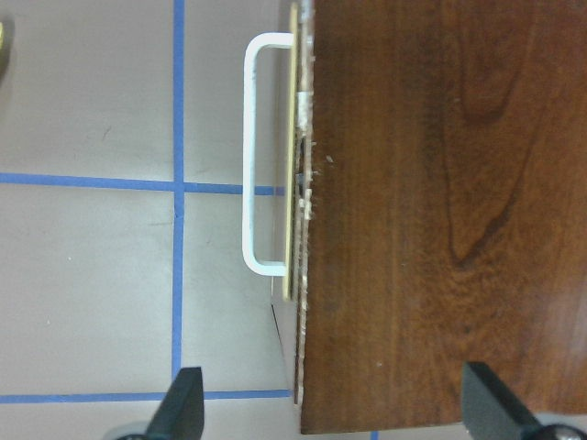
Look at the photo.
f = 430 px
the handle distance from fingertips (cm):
22
